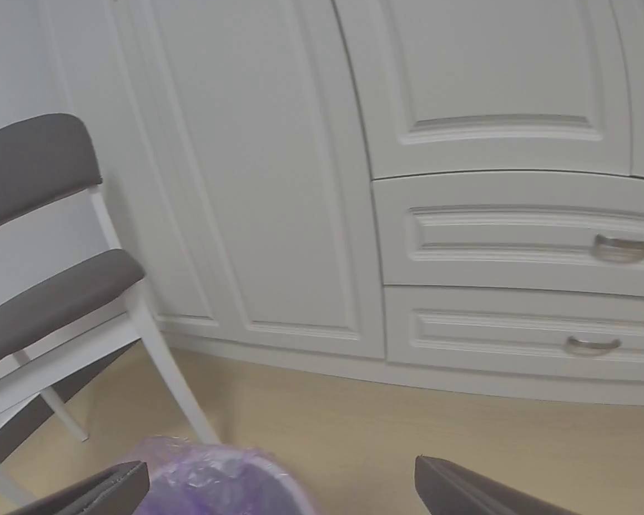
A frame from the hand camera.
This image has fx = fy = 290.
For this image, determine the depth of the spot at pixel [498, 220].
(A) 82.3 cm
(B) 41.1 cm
(B) 41.1 cm

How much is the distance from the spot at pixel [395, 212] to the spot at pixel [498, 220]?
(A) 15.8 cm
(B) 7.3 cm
(A) 15.8 cm

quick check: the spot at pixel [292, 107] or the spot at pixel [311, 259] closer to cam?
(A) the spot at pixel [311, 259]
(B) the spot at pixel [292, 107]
(B) the spot at pixel [292, 107]

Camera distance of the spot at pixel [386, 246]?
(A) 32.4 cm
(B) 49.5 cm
(B) 49.5 cm

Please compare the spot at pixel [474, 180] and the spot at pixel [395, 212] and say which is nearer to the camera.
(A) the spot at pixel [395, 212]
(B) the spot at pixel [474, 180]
(B) the spot at pixel [474, 180]

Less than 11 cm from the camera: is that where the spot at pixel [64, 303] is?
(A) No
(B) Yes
(A) No

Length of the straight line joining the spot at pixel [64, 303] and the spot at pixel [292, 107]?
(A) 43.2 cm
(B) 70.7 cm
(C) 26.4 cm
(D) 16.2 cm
(A) 43.2 cm

